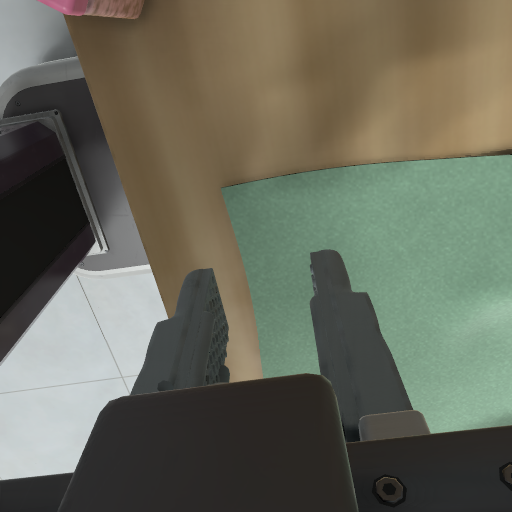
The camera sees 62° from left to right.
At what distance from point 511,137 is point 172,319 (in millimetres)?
167

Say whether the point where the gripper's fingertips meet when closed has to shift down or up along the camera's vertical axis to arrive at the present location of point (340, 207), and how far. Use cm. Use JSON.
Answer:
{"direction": "up", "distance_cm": 3.6}

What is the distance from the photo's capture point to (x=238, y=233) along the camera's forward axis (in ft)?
0.688

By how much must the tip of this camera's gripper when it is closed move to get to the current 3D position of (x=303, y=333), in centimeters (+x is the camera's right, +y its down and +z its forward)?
(2.2, 3.0, 8.0)

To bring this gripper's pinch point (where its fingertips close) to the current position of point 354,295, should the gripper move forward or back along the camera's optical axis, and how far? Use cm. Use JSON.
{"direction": "back", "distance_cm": 3.7}

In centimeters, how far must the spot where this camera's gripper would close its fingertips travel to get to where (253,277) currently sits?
6.4

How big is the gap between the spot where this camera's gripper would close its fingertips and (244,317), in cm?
8.1

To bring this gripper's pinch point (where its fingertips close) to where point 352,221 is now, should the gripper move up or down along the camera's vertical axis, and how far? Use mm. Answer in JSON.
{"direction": "up", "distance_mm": 30}

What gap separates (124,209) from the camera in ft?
2.559

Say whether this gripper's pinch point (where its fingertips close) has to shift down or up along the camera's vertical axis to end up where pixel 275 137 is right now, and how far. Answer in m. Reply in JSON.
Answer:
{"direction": "up", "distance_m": 0.066}

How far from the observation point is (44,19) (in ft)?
2.801

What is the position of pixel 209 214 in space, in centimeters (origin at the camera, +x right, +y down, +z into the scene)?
(-2.3, -2.0, 20.7)

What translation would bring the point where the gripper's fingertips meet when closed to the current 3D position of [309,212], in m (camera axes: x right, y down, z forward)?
(0.022, -0.034, 0.047)

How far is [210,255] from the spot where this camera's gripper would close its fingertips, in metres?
0.067

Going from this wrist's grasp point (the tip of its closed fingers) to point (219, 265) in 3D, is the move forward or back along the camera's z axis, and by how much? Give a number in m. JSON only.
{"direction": "forward", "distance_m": 0.062}

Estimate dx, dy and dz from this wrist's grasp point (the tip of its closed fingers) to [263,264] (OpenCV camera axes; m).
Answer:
(0.000, -0.009, 0.060)

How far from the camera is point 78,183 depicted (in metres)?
0.745

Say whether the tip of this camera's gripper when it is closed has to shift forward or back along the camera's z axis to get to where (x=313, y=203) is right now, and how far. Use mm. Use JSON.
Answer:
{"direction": "forward", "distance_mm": 45}

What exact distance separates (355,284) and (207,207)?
0.087 metres

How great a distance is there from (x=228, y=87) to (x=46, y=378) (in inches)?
54.19
